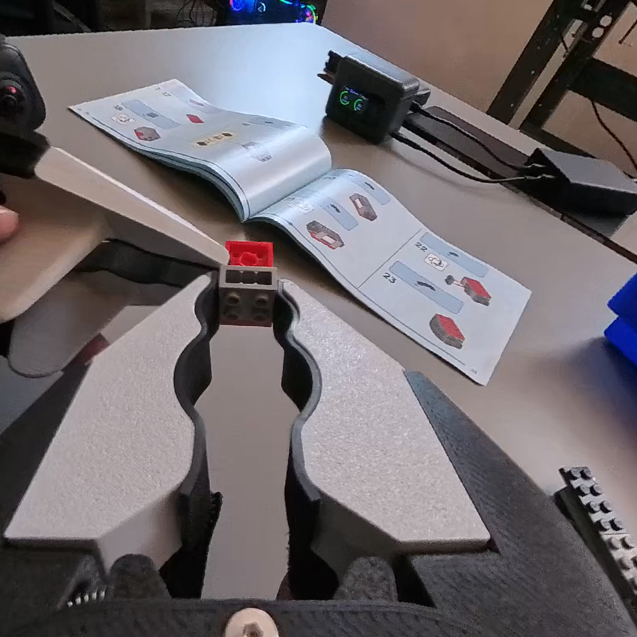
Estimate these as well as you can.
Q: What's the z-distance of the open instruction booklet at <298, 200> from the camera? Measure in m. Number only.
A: 0.341
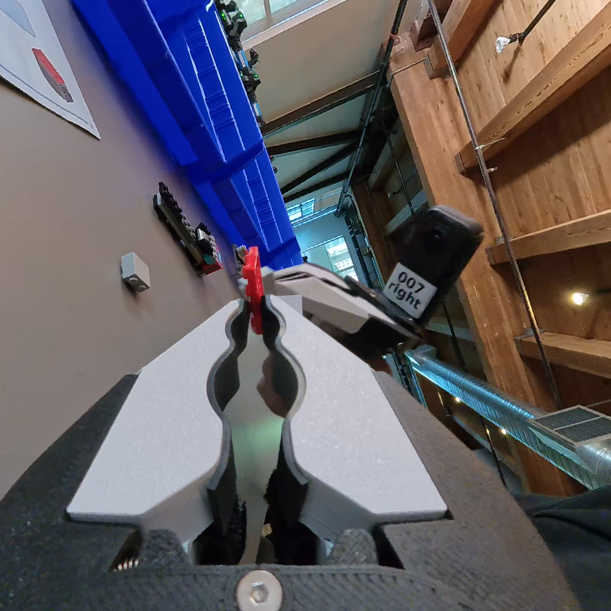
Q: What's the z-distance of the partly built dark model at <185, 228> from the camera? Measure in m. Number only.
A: 0.329
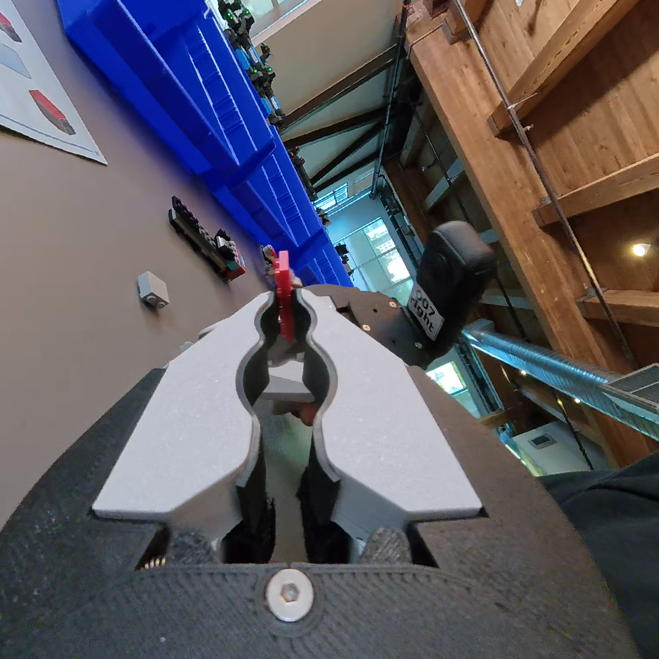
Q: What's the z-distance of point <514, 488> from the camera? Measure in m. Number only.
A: 0.071
